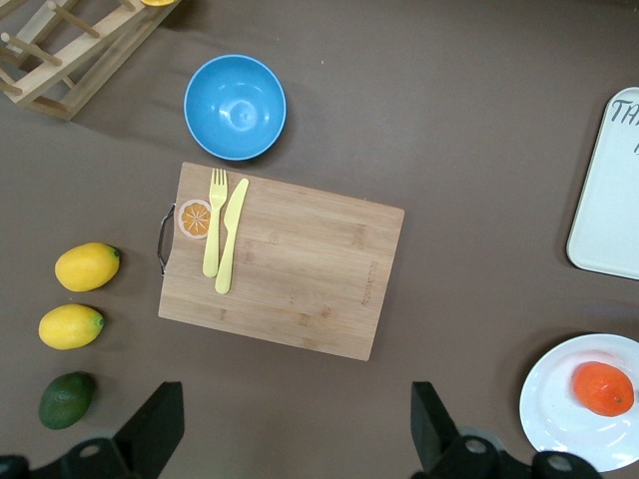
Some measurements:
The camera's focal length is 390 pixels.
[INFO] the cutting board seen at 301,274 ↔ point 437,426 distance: 46.1 centimeters.
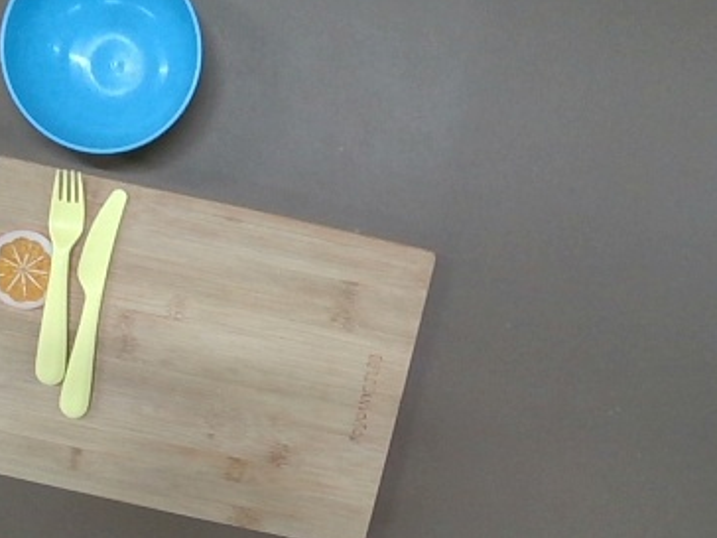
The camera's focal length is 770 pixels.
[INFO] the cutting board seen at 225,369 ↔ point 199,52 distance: 22.4 centimeters.
